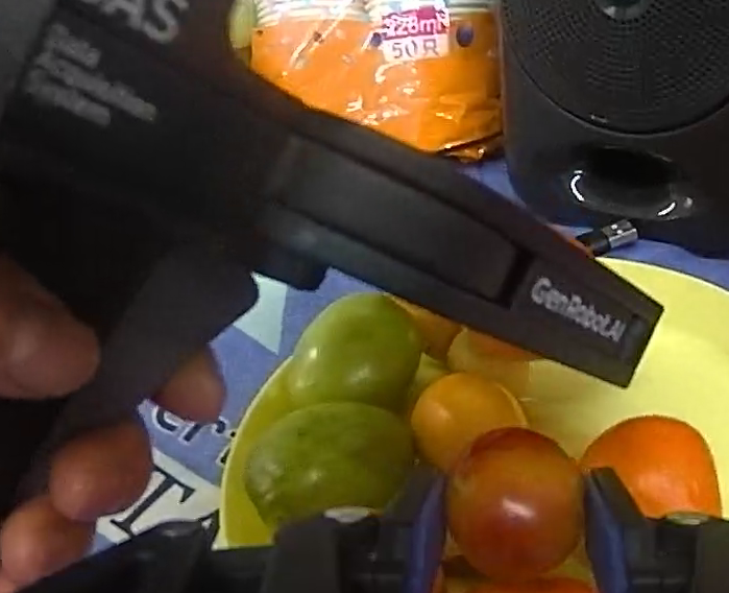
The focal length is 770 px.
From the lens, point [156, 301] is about eleven centimetres away.
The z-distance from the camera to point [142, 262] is eleven centimetres.
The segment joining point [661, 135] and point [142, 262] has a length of twenty-four centimetres.
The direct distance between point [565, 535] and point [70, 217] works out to ten centimetres.
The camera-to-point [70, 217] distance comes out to ten centimetres.
